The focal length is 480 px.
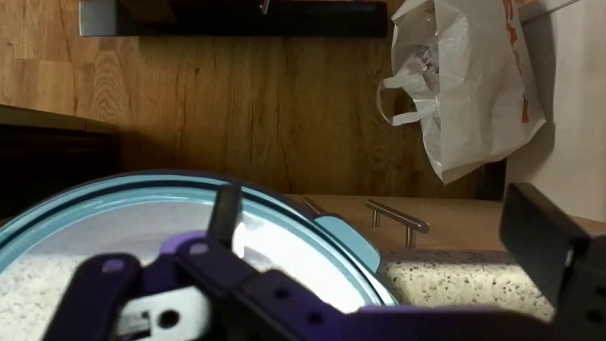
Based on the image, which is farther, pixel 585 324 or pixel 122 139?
pixel 122 139

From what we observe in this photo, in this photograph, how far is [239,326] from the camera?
0.09 metres

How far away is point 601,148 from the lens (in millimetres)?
825

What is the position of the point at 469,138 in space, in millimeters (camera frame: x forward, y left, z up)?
(919, -313, 62)

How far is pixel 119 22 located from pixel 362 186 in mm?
664

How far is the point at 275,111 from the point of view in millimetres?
1131

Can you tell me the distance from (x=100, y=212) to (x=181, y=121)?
0.85m

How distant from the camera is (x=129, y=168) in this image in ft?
3.57

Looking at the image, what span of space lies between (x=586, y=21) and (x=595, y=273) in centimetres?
93.3

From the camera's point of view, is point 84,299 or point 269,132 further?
point 269,132

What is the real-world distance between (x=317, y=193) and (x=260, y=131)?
20.1 centimetres

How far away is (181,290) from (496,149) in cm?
90.6

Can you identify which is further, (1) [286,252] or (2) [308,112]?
(2) [308,112]

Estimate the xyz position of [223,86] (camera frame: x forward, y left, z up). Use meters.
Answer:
(1.112, 0.185, 0.197)

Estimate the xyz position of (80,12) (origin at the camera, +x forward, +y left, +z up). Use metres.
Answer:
(1.008, 0.479, 0.341)

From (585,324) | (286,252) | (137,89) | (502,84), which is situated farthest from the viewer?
(137,89)

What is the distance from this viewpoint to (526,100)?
3.073 ft

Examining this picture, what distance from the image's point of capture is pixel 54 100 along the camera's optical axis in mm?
1063

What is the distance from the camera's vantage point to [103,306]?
0.09m

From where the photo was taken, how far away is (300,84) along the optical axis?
113.7cm

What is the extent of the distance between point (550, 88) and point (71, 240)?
945 mm

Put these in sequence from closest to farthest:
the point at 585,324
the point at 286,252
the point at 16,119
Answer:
the point at 585,324, the point at 286,252, the point at 16,119

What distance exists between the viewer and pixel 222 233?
0.12 meters
